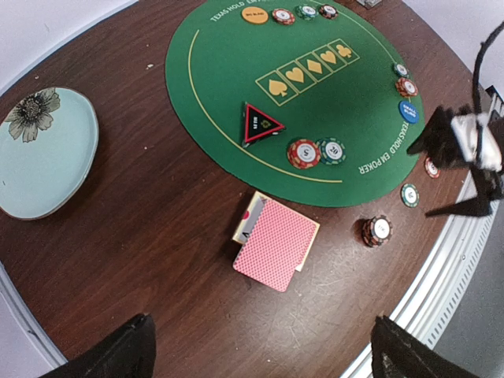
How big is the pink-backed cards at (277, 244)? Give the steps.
True size ~ 8.9 cm
Endpoints: (257, 281), (295, 212)
Apparent size = sqrt((295 - 257)**2 + (281 - 212)**2) = 79 px
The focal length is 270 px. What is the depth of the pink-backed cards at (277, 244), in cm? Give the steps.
Depth = focal length * true size / apparent size = 270 * 8.9 / 79 = 30.4 cm
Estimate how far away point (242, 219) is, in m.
0.326
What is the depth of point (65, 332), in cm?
24.7
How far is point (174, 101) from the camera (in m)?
0.345
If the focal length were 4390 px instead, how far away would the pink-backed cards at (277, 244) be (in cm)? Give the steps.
Depth = focal length * true size / apparent size = 4390 * 8.9 / 79 = 494.6 cm
